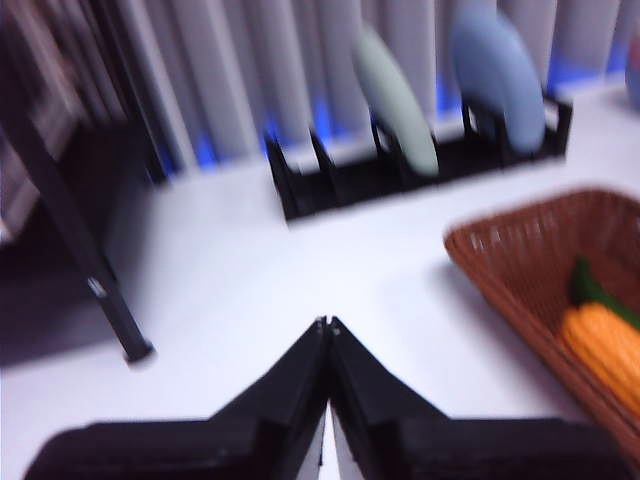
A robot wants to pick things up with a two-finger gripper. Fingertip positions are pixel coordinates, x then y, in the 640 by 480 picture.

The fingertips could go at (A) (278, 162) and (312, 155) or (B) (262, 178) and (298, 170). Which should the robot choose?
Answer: B

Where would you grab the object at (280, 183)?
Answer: [[264, 175], [297, 171]]

